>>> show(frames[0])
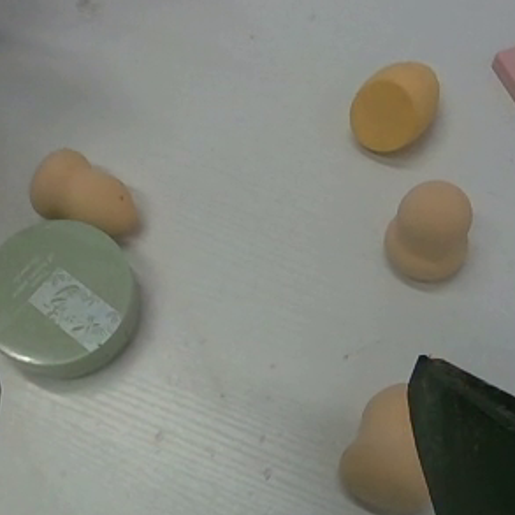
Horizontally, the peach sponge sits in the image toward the left.
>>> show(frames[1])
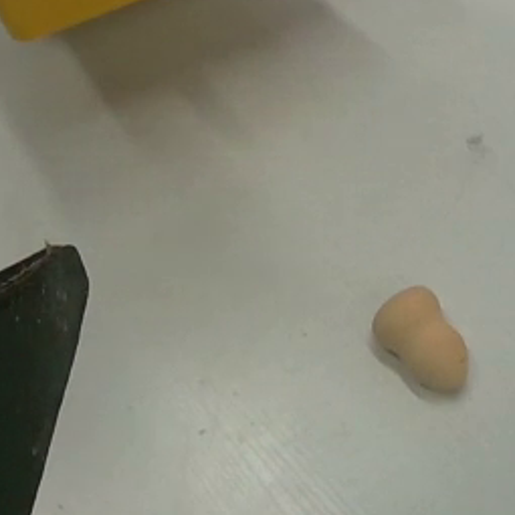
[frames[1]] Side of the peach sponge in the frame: right.
